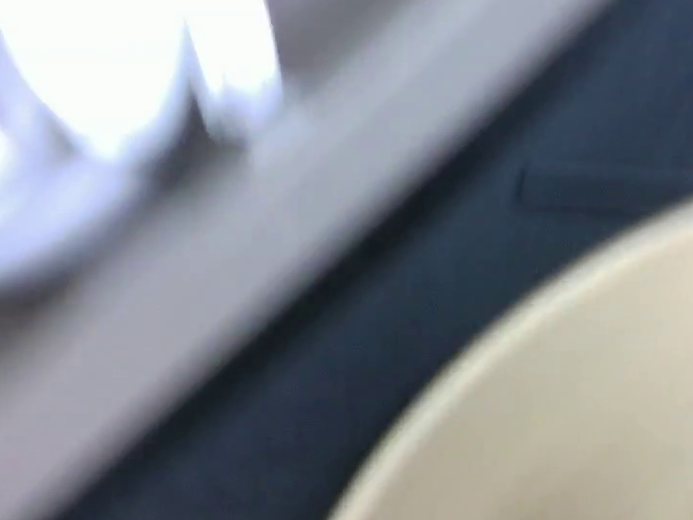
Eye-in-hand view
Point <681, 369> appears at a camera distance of 218 millimetres.
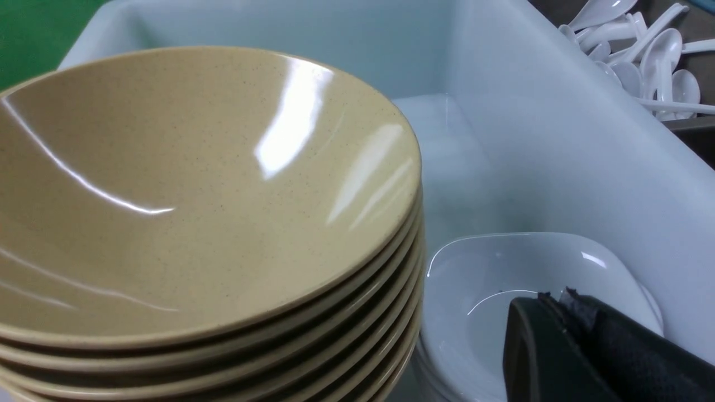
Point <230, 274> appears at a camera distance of 260 millimetres.
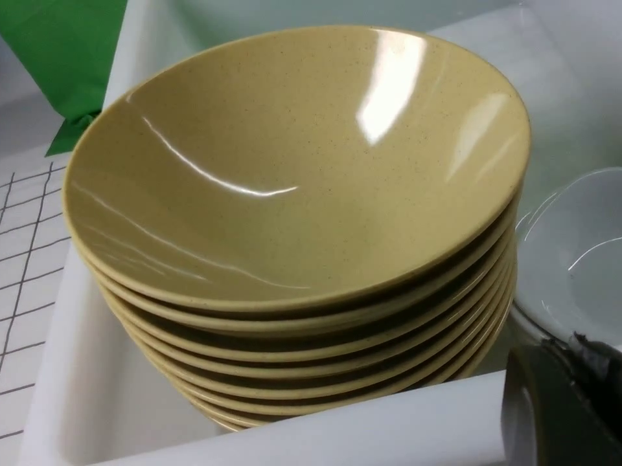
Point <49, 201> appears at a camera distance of 593 millimetres.
